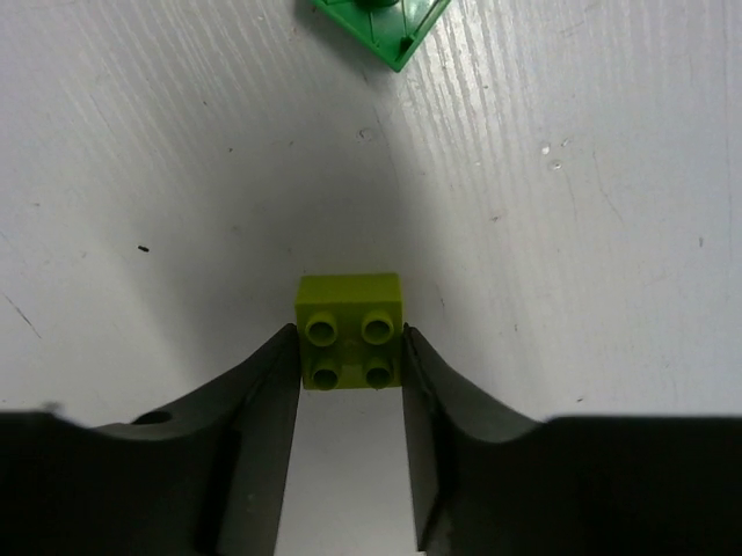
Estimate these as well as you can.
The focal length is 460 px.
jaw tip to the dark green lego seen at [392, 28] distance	8.9 cm.
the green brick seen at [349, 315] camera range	13.4 cm.
